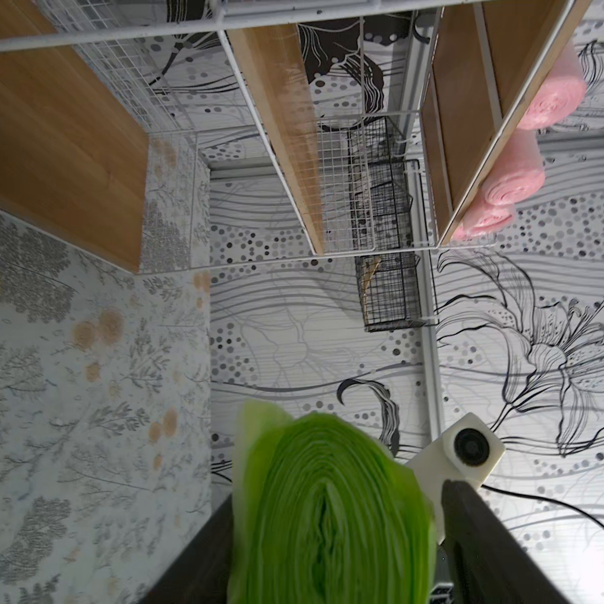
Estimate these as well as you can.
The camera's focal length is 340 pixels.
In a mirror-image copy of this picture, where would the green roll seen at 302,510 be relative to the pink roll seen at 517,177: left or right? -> right
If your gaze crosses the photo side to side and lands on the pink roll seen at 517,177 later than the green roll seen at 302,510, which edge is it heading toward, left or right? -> right
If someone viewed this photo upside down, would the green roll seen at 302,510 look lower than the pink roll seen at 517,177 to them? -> no
